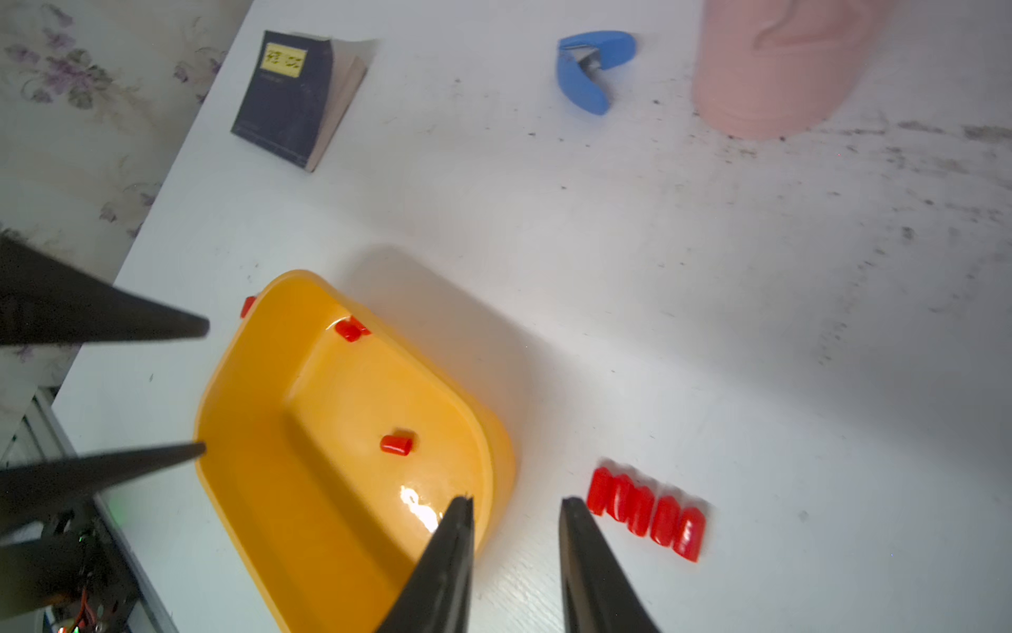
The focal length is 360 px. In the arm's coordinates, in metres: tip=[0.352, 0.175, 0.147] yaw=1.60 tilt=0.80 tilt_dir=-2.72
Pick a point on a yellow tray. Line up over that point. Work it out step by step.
Yellow tray: pixel (328, 508)
Spot straight below the gripper: (592, 461)
Error right in the picture: about -0.207 m
Error up in the picture: about -0.043 m
Picture right, in the arm's axes = (cos(yaw), sin(yaw)) = (cos(1.60), sin(1.60)) = (-0.029, 1.000)
Picture up, in the arm's axes = (-sin(yaw), cos(yaw)) = (-1.000, -0.029)
Move = error right * picture right + error up * picture up = -0.207 * (-0.029, 1.000) + (-0.043) * (-1.000, -0.029) = (0.049, -0.206) m
New position = tip + move = (0.352, 0.175) + (0.049, -0.206) = (0.401, -0.031) m
Distance to move = sqrt(0.049^2 + (-0.206)^2) = 0.212 m
Lined up before the move (within 0.02 m)? 0.212 >= 0.02, so no
